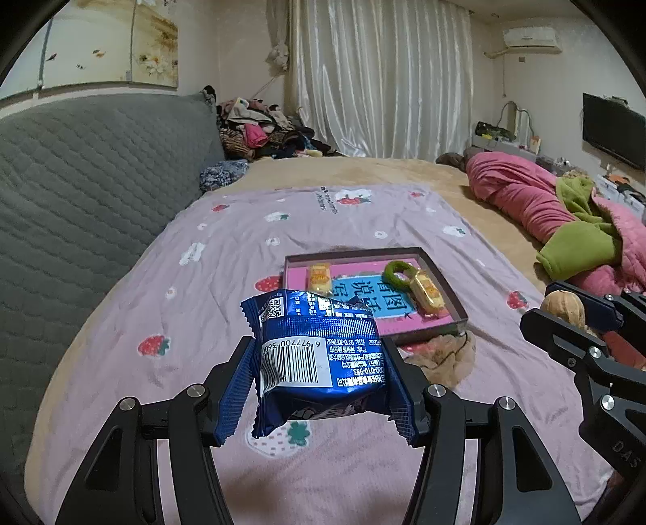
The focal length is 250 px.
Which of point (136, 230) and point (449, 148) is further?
point (449, 148)

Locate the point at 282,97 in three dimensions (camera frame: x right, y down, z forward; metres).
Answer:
(-0.387, -1.884, 2.111)

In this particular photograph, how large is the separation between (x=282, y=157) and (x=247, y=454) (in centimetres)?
182.7

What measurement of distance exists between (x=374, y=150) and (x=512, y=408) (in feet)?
9.187

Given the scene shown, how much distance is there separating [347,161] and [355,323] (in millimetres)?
1512

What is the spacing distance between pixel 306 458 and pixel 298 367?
220mm

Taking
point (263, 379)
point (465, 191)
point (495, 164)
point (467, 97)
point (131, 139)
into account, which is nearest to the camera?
point (263, 379)

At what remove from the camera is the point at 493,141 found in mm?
2058

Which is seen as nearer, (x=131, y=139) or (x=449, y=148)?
(x=131, y=139)

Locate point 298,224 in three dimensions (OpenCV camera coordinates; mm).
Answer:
(-57, -146, 682)

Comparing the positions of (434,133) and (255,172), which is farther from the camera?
(434,133)

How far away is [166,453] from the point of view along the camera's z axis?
0.209 m

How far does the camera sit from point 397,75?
193.8 cm

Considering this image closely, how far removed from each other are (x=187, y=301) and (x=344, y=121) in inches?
96.19

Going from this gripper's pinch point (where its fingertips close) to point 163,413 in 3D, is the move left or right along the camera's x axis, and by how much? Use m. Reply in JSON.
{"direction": "left", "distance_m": 0.053}

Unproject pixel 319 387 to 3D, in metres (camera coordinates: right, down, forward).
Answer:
(0.000, 0.041, 0.086)

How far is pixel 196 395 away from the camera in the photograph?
0.072m

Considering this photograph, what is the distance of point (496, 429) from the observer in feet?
0.174

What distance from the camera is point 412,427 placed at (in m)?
0.064

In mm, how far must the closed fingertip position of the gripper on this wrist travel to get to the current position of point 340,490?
205

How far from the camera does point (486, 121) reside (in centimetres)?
227.8

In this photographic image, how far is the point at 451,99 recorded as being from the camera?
6.943 ft

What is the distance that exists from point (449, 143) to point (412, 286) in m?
2.998

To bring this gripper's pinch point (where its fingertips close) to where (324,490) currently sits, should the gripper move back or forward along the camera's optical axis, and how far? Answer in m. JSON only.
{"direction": "forward", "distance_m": 0.065}

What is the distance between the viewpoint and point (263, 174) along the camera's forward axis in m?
1.251

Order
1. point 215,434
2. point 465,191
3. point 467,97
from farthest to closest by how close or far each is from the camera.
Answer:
1. point 467,97
2. point 465,191
3. point 215,434

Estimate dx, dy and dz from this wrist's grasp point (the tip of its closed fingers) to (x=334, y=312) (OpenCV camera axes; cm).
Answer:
(0.7, -1.9, -1.8)
